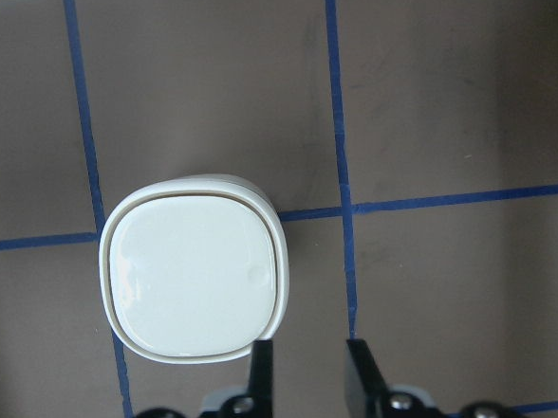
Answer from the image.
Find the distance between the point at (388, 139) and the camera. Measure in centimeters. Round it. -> Maybe 43 cm.
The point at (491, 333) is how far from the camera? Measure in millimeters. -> Approximately 464 mm.
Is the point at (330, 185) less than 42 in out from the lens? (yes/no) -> yes
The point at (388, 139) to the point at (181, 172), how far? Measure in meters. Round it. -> That's roughly 0.20 m.
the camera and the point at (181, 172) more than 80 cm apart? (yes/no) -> no
